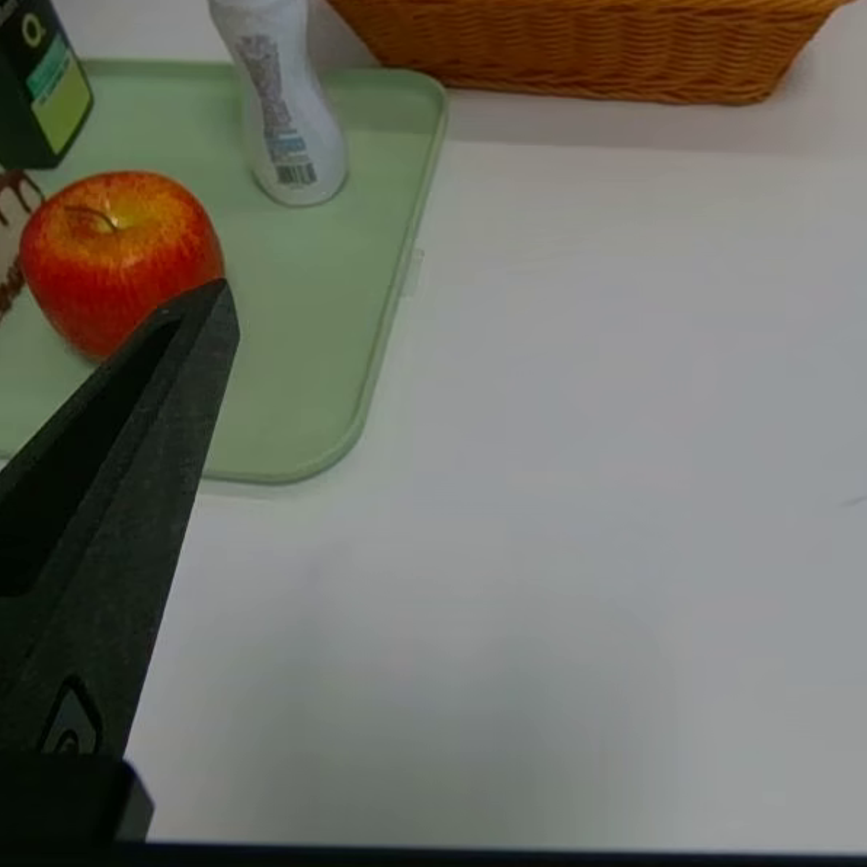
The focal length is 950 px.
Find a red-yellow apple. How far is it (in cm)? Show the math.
Position in the image: (121, 246)
Opposite edges: (39, 304), (192, 196)
Size in the image = √((192 − 39)² + (304 − 196)²) = 187 px
True size ≈ 7.3 cm
Depth = focal length × true size ÷ size in the image = 950 × 7.3 ÷ 187 = 37.1 cm
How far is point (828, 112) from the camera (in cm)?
50.6
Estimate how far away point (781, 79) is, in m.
0.524
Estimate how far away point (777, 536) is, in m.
0.350
